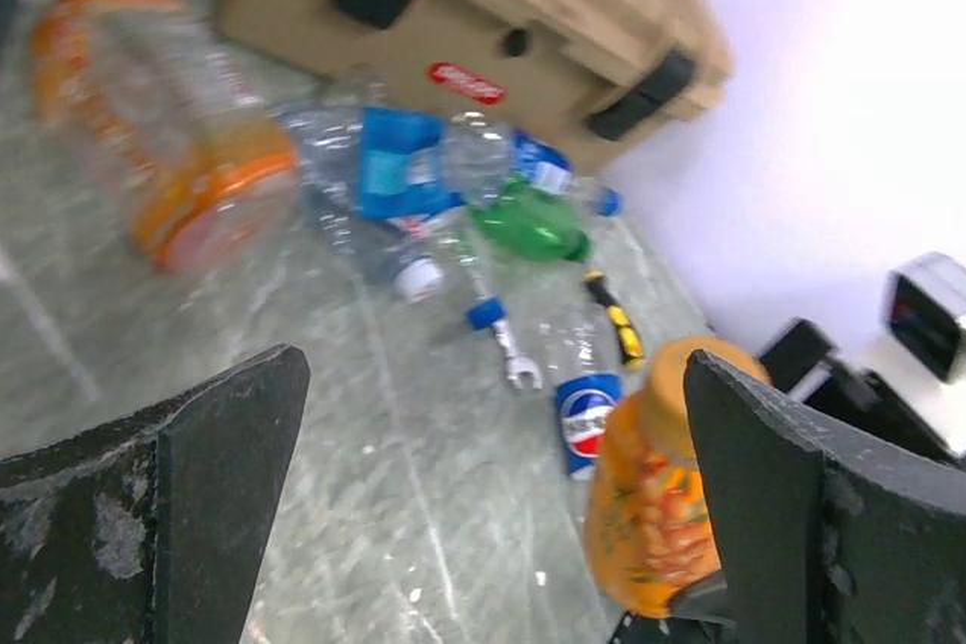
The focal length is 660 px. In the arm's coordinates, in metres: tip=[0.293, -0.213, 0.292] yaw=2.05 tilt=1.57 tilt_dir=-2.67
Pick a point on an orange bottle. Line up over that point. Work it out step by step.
Orange bottle: at (647, 533)
Spot straight below the gripper: (156, 595)
Gap right in the image ≈ 0.105 m
Gap up in the image ≈ -0.005 m, after correcting for the viewing angle (in raw pixels, the point is above the landing spot)
Image right, in the arm's axes = (cos(yaw), sin(yaw)) = (cos(2.05), sin(2.05)) = (-0.461, 0.887)
Image up, in the arm's axes = (-sin(yaw), cos(yaw)) = (-0.887, -0.461)
Move = gap right × image right + gap up × image up = 0.105 × (-0.461, 0.887) + (-0.005) × (-0.887, -0.461) = (-0.044, 0.095) m
Target = tip + move = (0.293, -0.213) + (-0.044, 0.095) = (0.249, -0.118) m
Distance to move = √((-0.044)² + 0.095²) = 0.105 m
Already lined up (within 0.02 m)? 0.105 ≥ 0.02, so no
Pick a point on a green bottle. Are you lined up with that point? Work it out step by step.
Green bottle: at (527, 222)
Spot straight below the gripper: (156, 595)
Gap right in the image ≈ 0.188 m
Gap up in the image ≈ 0.326 m
Image right, in the arm's axes = (cos(yaw), sin(yaw)) = (cos(2.05), sin(2.05)) = (-0.461, 0.887)
Image up, in the arm's axes = (-sin(yaw), cos(yaw)) = (-0.887, -0.461)
Move = gap right × image right + gap up × image up = 0.188 × (-0.461, 0.887) + 0.326 × (-0.887, -0.461) = (-0.376, 0.016) m
Target = tip + move = (0.293, -0.213) + (-0.376, 0.016) = (-0.083, -0.197) m
Distance to move = √((-0.376)² + 0.016²) = 0.376 m
Lined up (within 0.02 m)? 0.376 ≥ 0.02, so no
